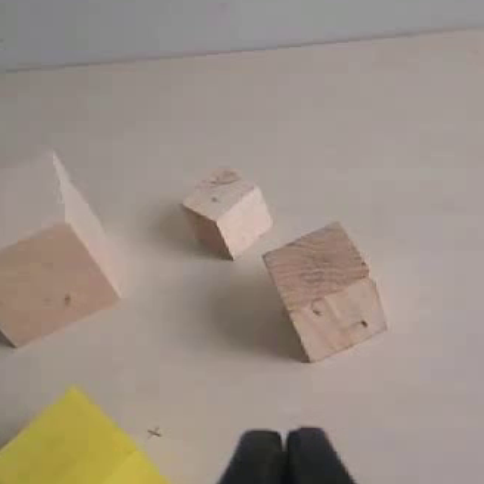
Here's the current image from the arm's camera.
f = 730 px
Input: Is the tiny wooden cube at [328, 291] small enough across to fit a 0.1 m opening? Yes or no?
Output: yes
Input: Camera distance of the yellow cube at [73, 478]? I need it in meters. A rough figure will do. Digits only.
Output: 0.34
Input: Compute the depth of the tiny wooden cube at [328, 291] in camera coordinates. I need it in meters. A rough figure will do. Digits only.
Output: 0.38
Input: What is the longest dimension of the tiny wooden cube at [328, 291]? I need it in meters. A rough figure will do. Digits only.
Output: 0.07
